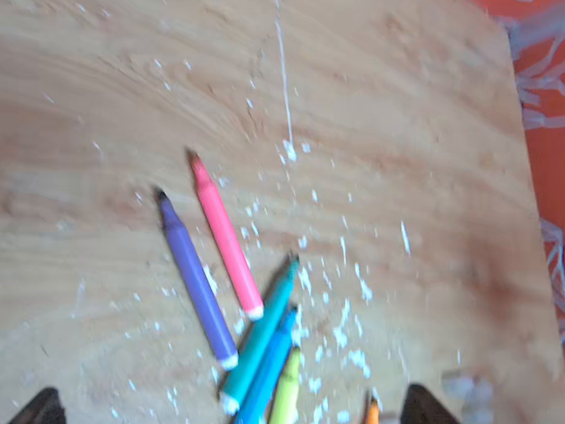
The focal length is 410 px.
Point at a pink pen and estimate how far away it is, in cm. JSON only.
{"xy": [209, 196], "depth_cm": 30.8}
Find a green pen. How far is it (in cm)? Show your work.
Position in the image: (238, 383)
Edge pixels: (224, 410), (298, 260)
Size in pixels = √((298 - 224)² + (410 - 260)²) = 167 px
True size ≈ 11.9 cm
Distance from the camera = focal length × true size / size in pixels = 410 × 11.9 / 167 = 29.2 cm
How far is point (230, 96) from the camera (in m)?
0.355
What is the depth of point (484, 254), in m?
0.539
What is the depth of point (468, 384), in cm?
44.6
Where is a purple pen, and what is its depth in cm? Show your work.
Position in the image: (205, 303)
Edge pixels: (158, 191), (232, 367)
Size in pixels = √((232 - 158)² + (367 - 191)²) = 191 px
True size ≈ 12.5 cm
Distance from the camera = focal length × true size / size in pixels = 410 × 12.5 / 191 = 26.8 cm
